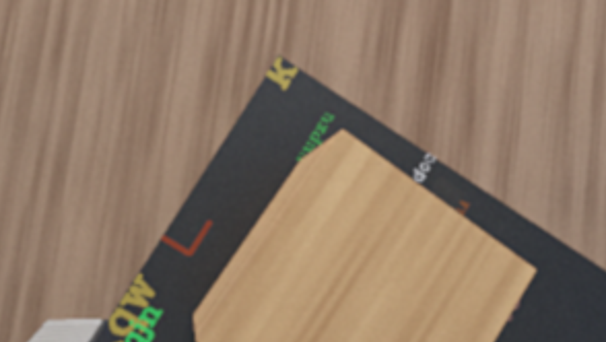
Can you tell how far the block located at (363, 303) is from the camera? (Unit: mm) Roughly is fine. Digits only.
164
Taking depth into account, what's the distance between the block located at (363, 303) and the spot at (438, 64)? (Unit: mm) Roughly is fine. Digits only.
118
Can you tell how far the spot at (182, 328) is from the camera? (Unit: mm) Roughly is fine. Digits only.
216
